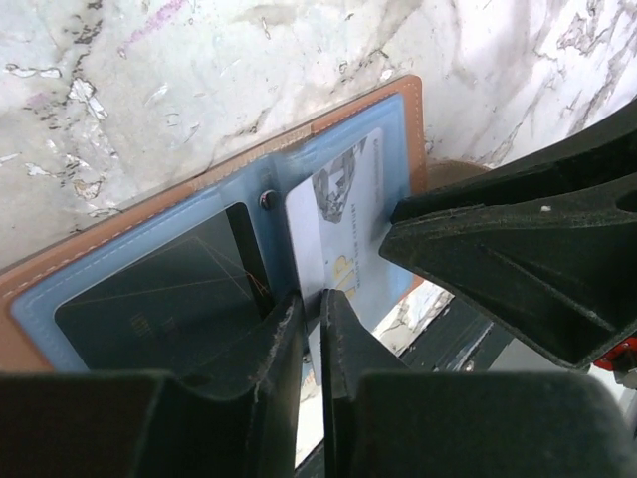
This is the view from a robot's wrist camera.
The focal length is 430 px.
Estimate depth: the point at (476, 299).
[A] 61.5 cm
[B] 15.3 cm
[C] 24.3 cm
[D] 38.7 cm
[B] 15.3 cm
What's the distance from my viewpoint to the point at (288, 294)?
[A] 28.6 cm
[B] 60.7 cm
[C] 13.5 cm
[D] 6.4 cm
[C] 13.5 cm
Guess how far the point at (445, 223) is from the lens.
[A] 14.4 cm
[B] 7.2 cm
[A] 14.4 cm
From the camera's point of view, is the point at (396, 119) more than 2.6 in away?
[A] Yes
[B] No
[A] Yes
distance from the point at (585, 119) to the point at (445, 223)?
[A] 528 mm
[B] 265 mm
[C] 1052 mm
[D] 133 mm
[B] 265 mm
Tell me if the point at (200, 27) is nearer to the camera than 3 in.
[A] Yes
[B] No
[B] No
